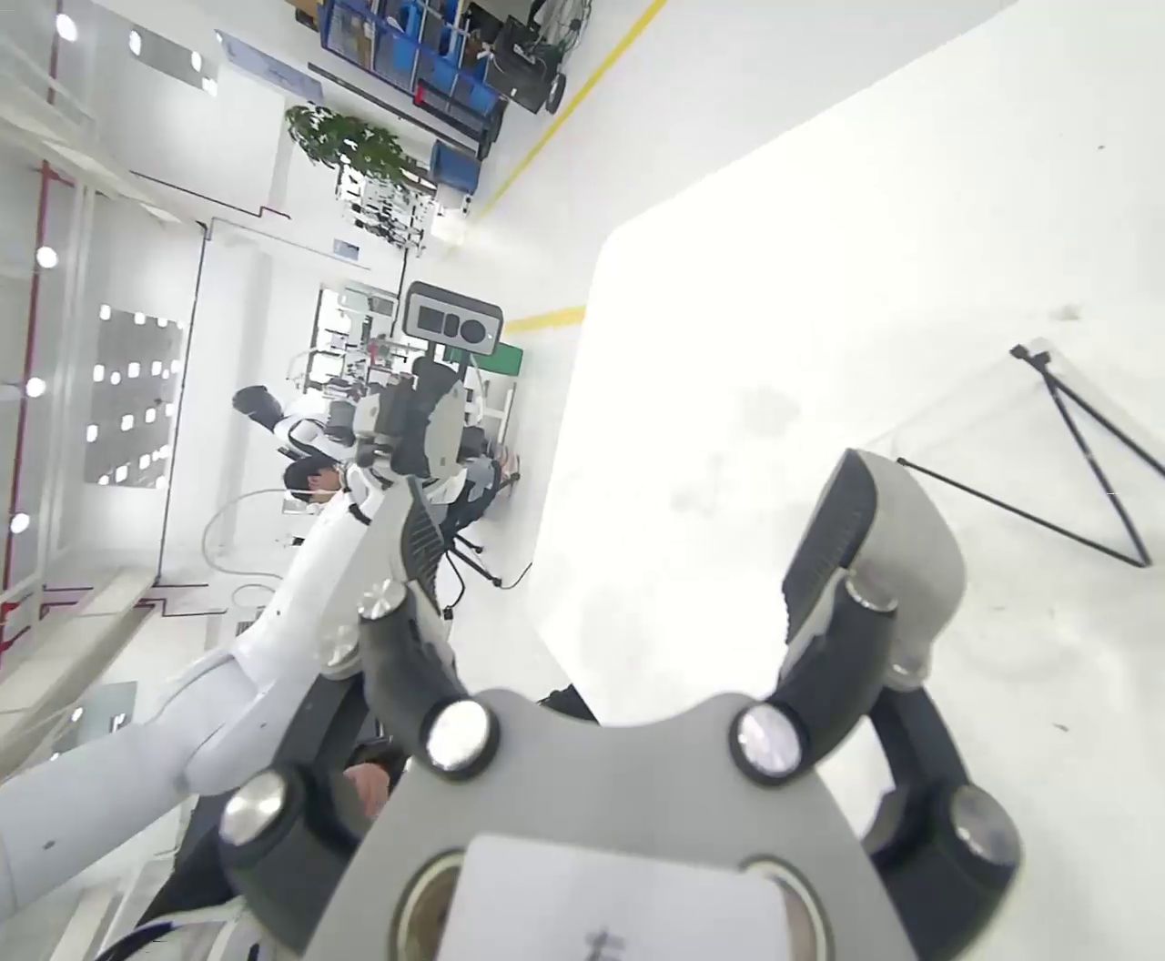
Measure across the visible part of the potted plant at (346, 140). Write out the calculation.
Physical size ≈ 55.1 cm
Opposite edges: (339, 167), (354, 117)
Apparent size = sqrt((354 - 339)^2 + (167 - 117)^2) = 52 px
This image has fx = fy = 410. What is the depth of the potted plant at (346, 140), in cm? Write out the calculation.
Distance = focal length * physical size / apparent size = 410 * 55.1 / 52 = 434.4 cm
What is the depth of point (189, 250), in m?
5.304
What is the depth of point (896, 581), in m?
0.074
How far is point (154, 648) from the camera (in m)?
4.918
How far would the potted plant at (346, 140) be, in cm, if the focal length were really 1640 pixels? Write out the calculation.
Distance = focal length * physical size / apparent size = 1640 * 55.1 / 52 = 1737.8 cm
